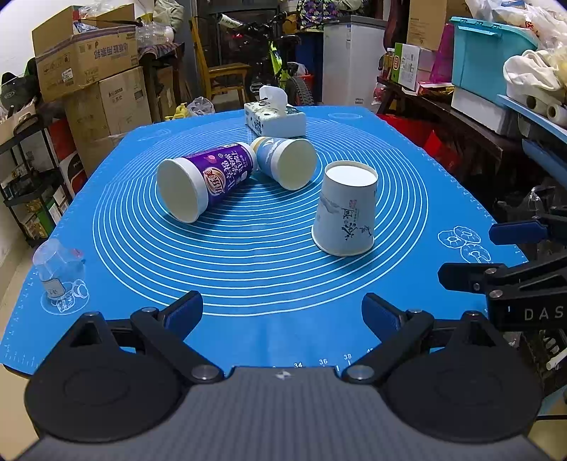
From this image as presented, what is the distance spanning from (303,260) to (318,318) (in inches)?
2.70

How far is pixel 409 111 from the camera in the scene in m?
1.20

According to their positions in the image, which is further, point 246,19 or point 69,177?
point 246,19

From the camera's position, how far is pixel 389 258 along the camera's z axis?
0.858ft

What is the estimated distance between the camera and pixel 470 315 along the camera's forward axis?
0.08 metres

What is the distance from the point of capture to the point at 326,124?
0.57 metres

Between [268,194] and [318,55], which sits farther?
[318,55]

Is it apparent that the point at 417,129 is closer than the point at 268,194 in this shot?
No

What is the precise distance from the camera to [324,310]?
220mm

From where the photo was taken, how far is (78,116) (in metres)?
0.80

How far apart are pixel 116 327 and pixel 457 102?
107.1 centimetres

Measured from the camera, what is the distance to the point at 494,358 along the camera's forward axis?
5.0cm

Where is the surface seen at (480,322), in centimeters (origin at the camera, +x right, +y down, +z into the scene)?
(7.2, 3.4, 7.4)

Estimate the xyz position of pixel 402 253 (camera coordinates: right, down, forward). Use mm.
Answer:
(128, 24, 268)

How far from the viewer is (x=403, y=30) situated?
963 mm

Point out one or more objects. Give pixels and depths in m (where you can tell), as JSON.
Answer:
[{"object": "bicycle", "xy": [276, 60]}, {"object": "blue-and-white cup", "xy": [285, 161], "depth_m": 0.327}, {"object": "blue mat", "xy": [283, 283], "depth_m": 0.243}, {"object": "clear plastic cup", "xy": [59, 267]}, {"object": "purple cup", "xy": [205, 181], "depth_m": 0.281}, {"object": "tissue box", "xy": [274, 118], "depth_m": 0.463}]

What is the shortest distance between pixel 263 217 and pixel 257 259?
0.07m

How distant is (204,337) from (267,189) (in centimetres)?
22.3
